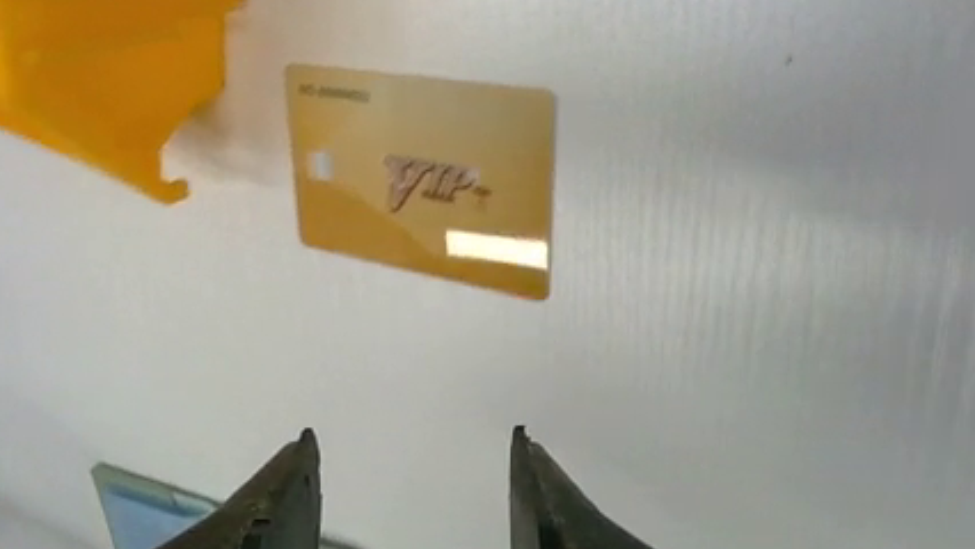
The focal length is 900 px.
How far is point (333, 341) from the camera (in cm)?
28.3
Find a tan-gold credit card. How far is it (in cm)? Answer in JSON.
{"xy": [426, 174], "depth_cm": 23.8}
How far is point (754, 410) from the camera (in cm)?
21.0
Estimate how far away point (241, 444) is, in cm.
33.3
